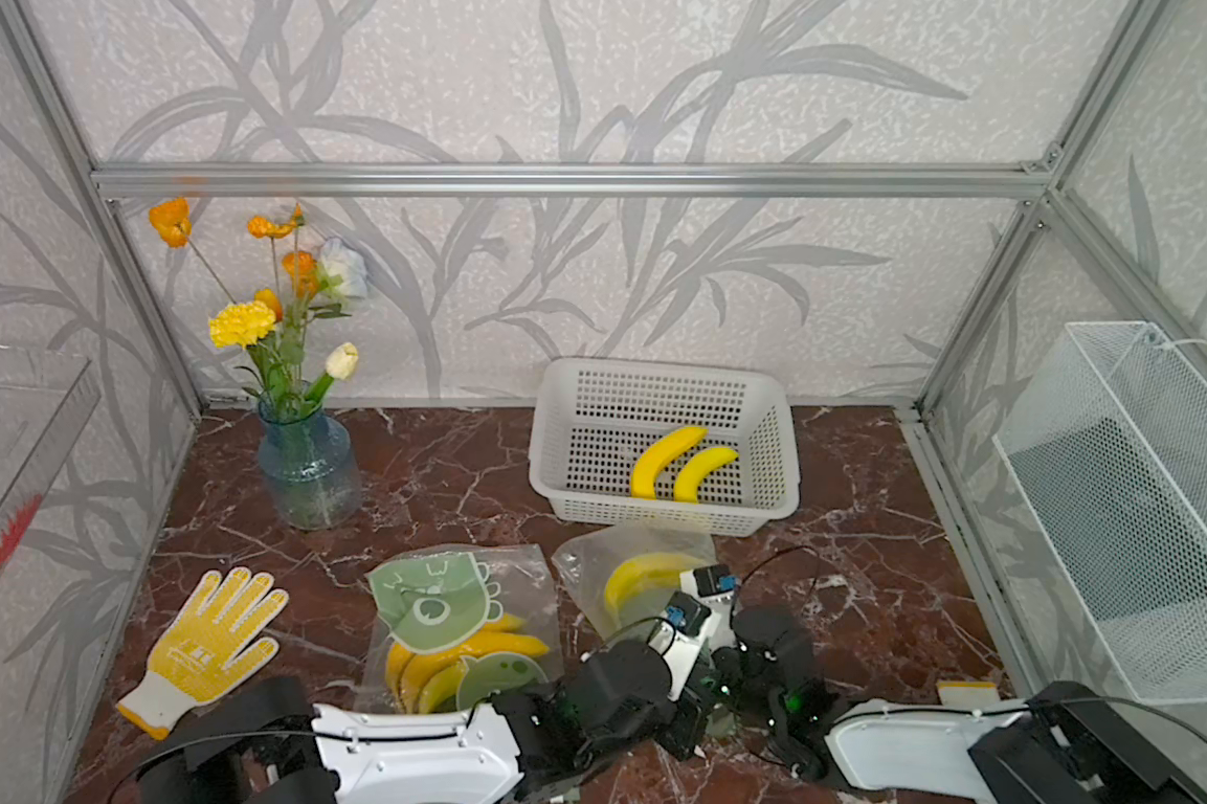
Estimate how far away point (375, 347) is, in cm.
119.3
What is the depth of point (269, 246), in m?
0.95
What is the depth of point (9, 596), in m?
0.85
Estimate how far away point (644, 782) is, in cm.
86.2
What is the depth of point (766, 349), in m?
1.21
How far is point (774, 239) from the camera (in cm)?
105.5
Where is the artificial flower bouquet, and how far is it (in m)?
(271, 328), 0.881 m
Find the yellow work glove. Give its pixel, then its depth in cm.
(216, 643), 95.8 cm
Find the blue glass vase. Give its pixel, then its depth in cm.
(308, 468), 100.2 cm
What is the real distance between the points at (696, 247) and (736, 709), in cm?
62.2
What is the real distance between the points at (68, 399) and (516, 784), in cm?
55.5
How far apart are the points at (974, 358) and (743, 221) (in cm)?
43.1
